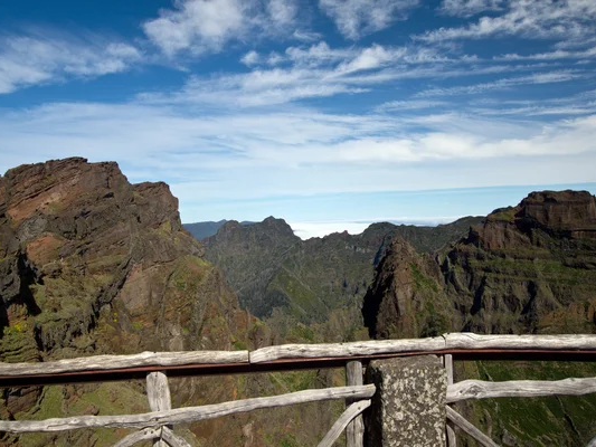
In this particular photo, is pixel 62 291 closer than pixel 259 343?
Yes

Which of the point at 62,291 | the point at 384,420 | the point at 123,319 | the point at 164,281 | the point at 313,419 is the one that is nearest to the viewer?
the point at 384,420

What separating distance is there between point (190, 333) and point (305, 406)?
26.8 metres

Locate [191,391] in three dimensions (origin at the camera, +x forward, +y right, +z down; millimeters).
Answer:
(44621, -11967, 18928)

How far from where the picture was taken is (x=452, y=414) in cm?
486

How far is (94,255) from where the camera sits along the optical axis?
45.8m

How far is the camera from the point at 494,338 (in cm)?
515

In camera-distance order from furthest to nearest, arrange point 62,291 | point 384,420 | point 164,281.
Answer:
1. point 164,281
2. point 62,291
3. point 384,420

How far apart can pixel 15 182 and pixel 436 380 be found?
49468mm

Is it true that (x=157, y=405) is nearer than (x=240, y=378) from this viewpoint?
Yes

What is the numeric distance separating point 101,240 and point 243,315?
108 ft

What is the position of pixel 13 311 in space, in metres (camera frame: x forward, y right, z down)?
(24.28, -17.61, 5.45)

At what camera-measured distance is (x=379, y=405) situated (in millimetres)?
4690

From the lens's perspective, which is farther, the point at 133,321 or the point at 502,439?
the point at 502,439

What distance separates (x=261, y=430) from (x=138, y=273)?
25938mm

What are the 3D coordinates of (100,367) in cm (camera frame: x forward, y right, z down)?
(449, -226, 164)

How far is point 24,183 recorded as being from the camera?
4281 cm

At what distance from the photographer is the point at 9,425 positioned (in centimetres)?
453

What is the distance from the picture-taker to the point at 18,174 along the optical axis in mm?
42116

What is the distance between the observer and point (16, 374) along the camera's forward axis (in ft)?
14.9

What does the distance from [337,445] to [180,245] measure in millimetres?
45328

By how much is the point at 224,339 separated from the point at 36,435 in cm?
4036

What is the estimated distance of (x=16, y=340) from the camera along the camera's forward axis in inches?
872
